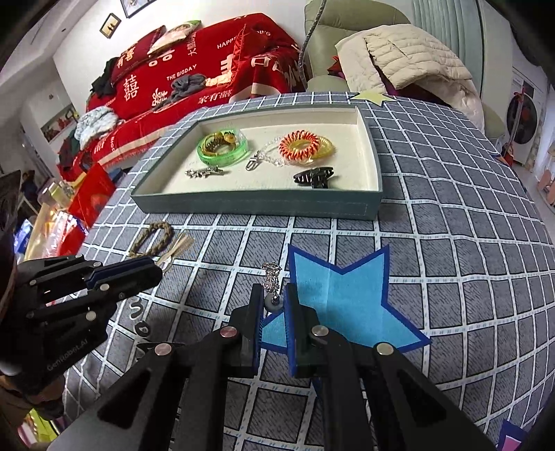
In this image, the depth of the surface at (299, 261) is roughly 17.1 centimeters.
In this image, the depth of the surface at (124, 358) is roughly 14.1 centimeters.
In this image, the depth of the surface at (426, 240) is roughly 15.5 centimeters.
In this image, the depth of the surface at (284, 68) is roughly 78.3 centimeters.
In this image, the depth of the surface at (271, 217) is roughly 20.6 centimeters.
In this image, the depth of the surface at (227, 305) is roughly 16.0 centimeters.
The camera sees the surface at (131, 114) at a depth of 149.3 centimeters.
